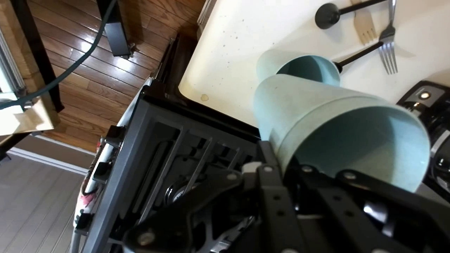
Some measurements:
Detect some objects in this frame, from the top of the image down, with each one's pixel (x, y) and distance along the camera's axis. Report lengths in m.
- black spoon: [328, 14]; 0.385 m
- wooden fork: [363, 23]; 0.409 m
- metal fork: [386, 51]; 0.433 m
- black spoon: [339, 65]; 0.422 m
- black gas stove: [171, 142]; 0.448 m

